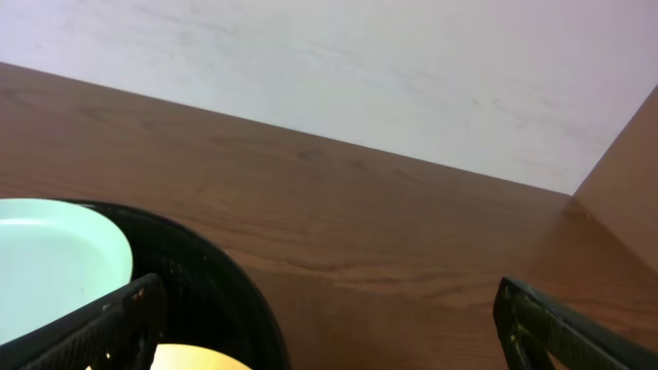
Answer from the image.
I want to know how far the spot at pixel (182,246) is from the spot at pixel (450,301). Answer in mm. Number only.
268

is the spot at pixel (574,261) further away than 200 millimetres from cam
Yes

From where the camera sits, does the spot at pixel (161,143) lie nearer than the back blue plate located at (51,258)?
No

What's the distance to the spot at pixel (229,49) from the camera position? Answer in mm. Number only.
538

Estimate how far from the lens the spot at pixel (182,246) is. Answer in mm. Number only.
293

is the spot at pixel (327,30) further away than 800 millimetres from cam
No

